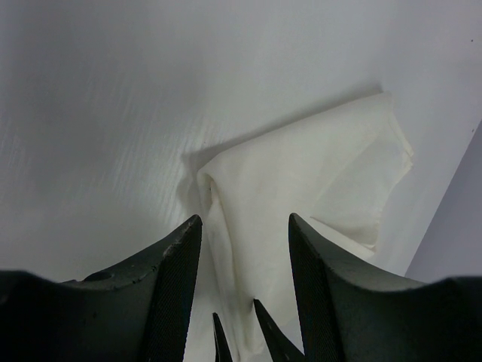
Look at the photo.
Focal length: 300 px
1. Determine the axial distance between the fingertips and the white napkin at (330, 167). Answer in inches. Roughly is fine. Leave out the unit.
5
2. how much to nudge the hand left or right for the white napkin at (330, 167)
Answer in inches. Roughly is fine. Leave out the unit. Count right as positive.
3
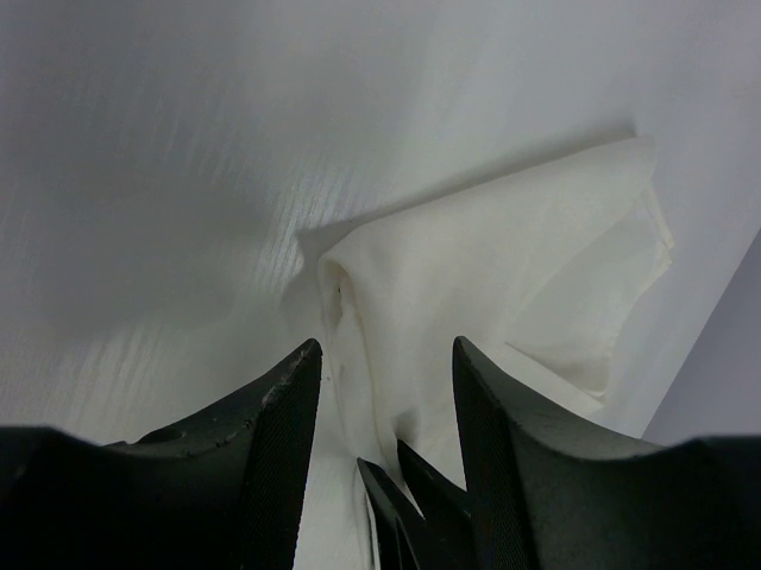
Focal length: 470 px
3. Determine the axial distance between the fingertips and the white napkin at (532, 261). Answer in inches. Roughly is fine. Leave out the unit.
4
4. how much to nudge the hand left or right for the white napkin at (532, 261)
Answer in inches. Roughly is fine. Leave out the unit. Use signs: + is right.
3
